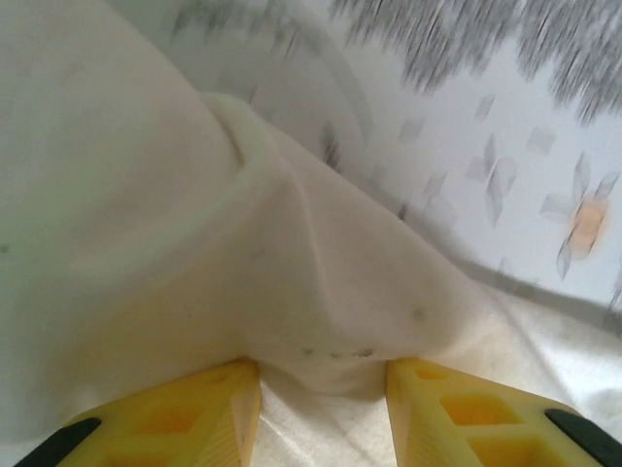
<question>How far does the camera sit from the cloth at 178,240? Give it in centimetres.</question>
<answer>8.5</answer>
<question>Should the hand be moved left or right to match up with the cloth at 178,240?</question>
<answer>left</answer>
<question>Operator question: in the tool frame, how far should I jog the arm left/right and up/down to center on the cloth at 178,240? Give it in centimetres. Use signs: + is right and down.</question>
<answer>-3.2, -3.3</answer>
